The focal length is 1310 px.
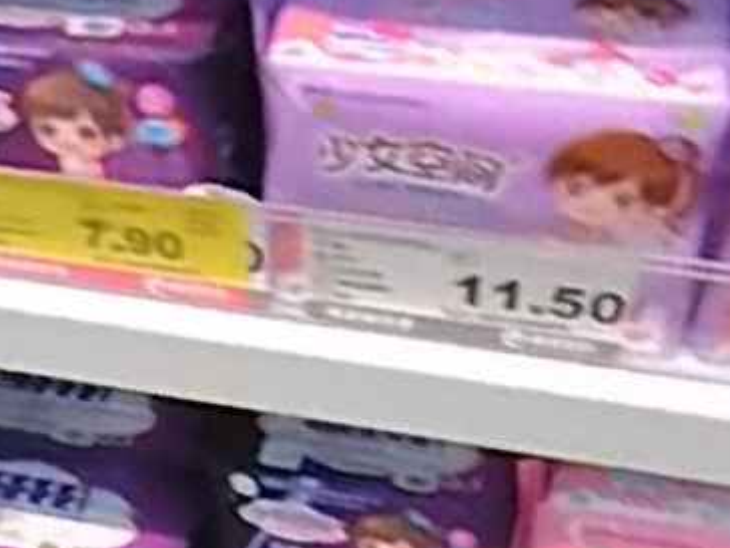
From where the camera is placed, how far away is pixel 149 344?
406mm

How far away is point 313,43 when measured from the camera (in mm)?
337

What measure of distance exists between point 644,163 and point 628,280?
0.04 metres

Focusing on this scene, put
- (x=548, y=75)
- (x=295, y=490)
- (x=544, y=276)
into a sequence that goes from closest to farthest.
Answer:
(x=548, y=75), (x=544, y=276), (x=295, y=490)

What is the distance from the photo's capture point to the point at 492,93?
1.077 feet

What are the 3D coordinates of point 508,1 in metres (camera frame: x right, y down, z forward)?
(0.037, -0.071, 0.355)

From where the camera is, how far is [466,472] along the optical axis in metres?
0.46

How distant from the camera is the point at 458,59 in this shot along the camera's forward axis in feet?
1.09

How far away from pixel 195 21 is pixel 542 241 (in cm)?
11.1

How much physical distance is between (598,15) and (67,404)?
0.30 m

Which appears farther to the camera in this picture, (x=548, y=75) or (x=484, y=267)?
(x=484, y=267)

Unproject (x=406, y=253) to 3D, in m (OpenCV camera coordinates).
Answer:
(0.011, -0.005, 0.366)

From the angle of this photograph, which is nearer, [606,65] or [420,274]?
[606,65]

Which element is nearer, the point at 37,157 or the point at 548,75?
the point at 548,75

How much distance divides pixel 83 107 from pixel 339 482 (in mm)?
170

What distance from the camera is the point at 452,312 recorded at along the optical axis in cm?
37.7

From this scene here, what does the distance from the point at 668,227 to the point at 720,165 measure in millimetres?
25

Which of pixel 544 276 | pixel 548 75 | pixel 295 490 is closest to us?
pixel 548 75

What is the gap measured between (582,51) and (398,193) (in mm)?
58

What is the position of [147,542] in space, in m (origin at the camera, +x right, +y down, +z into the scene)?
(-0.084, 0.104, 0.498)

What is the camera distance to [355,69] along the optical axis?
0.33 meters

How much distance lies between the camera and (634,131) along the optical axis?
0.32m

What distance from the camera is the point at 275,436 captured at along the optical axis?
0.47m
